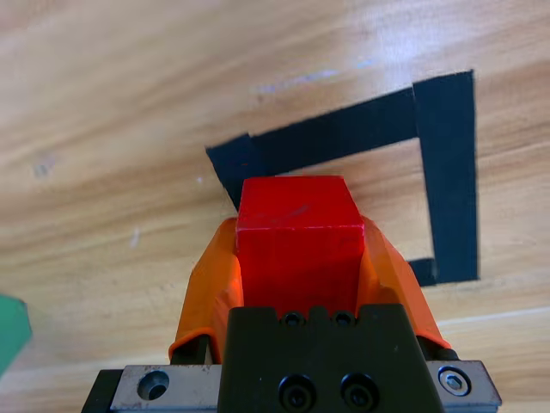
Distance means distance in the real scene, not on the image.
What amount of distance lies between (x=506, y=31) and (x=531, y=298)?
13.1 cm

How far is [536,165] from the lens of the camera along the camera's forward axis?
5.12 inches

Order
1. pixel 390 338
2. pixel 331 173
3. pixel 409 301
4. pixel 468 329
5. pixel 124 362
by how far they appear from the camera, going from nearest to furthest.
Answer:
pixel 390 338 < pixel 409 301 < pixel 331 173 < pixel 468 329 < pixel 124 362

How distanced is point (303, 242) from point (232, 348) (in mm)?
47

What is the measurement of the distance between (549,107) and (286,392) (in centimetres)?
13.0

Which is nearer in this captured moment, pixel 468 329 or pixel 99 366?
pixel 468 329

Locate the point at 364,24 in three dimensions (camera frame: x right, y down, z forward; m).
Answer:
(0.030, -0.061, 0.110)

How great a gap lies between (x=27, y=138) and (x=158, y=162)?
0.06 meters

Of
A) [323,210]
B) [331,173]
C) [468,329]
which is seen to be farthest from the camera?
[468,329]

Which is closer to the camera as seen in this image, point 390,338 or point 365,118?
point 390,338

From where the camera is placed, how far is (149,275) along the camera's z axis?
0.19m

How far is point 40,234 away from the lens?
0.18 meters

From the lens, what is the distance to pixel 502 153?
0.13 meters

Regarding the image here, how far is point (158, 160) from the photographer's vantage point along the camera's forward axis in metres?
0.15

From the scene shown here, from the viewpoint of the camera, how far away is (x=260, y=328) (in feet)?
0.26

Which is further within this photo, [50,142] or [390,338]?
[50,142]

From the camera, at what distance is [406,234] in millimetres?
154

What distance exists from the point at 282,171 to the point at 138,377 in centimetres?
9.2

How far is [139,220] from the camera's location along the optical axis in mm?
167

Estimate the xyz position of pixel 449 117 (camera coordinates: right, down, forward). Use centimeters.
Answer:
(6.5, -3.4, 12.4)

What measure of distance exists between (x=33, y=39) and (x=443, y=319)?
228 mm

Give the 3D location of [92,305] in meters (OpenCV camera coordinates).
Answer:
(-0.113, 0.060, 0.209)

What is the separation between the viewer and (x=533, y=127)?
0.401ft
